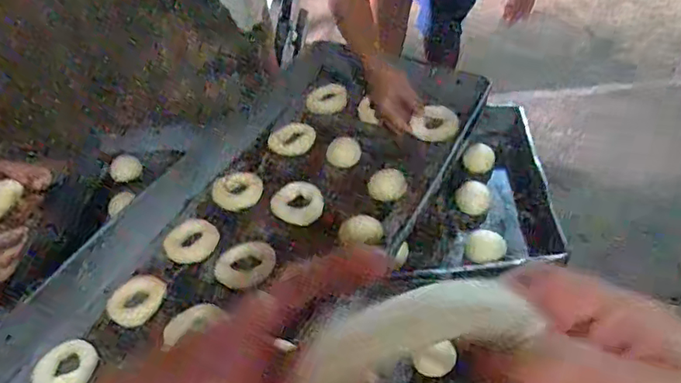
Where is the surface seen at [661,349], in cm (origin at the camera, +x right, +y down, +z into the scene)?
(11.5, 5.6, 20.3)

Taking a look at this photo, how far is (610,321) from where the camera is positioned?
0.689 feet

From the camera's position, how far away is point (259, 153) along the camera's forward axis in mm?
960

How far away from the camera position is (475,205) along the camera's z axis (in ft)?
2.983

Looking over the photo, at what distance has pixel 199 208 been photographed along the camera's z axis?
2.949 ft

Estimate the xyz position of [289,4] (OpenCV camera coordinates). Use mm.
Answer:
(-161, -595, 1807)

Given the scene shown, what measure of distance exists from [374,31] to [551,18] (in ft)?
3.385

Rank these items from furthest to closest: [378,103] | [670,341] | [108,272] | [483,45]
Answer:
[483,45] → [378,103] → [108,272] → [670,341]

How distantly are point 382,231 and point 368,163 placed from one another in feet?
0.653

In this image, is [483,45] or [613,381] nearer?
[613,381]

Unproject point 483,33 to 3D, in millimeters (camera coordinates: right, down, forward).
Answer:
(474, -523, 1886)

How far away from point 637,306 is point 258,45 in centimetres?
92.9

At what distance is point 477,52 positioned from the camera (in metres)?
1.937

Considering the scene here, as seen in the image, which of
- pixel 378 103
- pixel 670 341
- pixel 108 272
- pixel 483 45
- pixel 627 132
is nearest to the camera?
pixel 670 341

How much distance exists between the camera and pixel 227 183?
921 mm

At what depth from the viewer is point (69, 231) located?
0.480m

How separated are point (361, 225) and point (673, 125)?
2.659 feet

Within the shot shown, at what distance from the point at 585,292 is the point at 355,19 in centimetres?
90.0

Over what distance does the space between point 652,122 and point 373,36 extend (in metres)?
0.643

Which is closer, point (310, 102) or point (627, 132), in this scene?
point (310, 102)

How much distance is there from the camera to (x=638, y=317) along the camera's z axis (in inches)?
8.19

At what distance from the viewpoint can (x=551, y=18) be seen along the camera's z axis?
6.013 feet

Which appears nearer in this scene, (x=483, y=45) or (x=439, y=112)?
(x=439, y=112)
